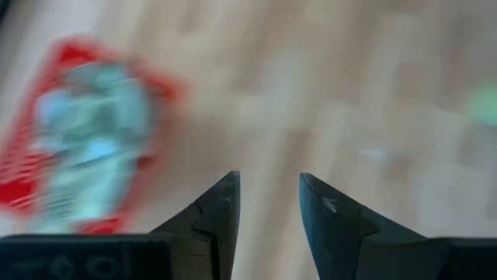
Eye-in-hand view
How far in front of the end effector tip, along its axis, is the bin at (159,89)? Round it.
Measured along the approach axis, the fingertips are short of the bin at (159,89) by 18 cm.
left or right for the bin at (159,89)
To bring the tool in line with the bin at (159,89), nudge it left.
